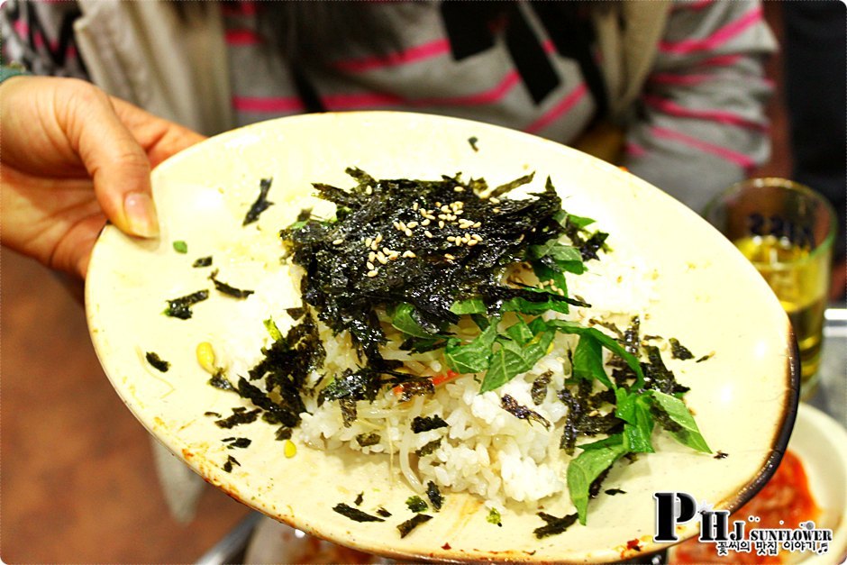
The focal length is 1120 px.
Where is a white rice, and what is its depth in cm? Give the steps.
Location: (467, 412)
Edge pixels: (232, 379), (564, 405)
Size in the image = √((564 − 232)² + (405 − 379)²) = 333 px
Real size ≈ 11.2 cm
Distance = focal length × real size ÷ size in the image = 1120 × 11.2 ÷ 333 = 37.7 cm
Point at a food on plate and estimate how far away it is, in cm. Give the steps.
Location: (457, 344)
Edge pixels: (168, 304), (682, 398)
Size in the image = √((682 − 168)² + (398 − 304)²) = 523 px
Real size ≈ 17.8 cm
Distance = focal length × real size ÷ size in the image = 1120 × 17.8 ÷ 523 = 38.1 cm
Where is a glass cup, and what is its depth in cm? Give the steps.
Location: (785, 253)
Edge pixels: (756, 179), (814, 390)
Size in the image = √((814 − 756)² + (390 − 179)²) = 219 px
Real size ≈ 9.9 cm
Distance = focal length × real size ÷ size in the image = 1120 × 9.9 ÷ 219 = 50.6 cm
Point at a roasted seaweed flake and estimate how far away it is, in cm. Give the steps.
Location: (355, 514)
Edge pixels: (332, 506), (384, 521)
Size in the image = √((384 − 332)² + (521 − 506)²) = 54 px
Real size ≈ 1.7 cm
Distance = focal length × real size ÷ size in the image = 1120 × 1.7 ÷ 54 = 35.3 cm
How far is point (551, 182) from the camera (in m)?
0.420
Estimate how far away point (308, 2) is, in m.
0.533
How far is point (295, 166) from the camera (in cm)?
44.4
